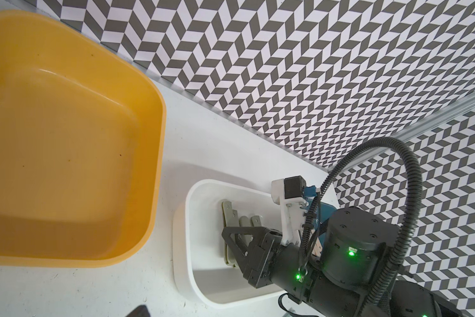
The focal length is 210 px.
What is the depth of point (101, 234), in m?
0.256
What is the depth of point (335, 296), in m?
0.234
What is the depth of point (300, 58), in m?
0.450
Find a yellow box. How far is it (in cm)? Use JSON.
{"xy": [39, 134], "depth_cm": 24.6}
